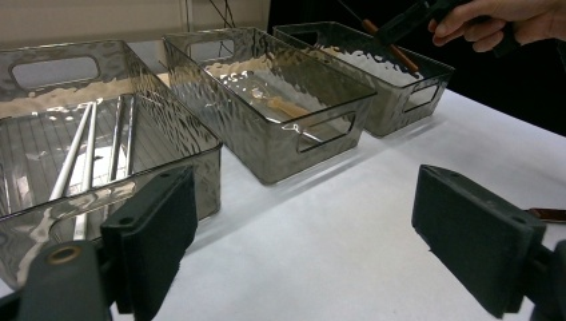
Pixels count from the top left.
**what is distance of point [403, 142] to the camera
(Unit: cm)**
about 40 cm

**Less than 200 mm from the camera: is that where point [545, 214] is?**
no

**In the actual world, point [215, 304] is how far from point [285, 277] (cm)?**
about 5 cm

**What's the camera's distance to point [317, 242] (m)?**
about 0.25 m

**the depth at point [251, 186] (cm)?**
about 30 cm

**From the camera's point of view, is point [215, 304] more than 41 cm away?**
no

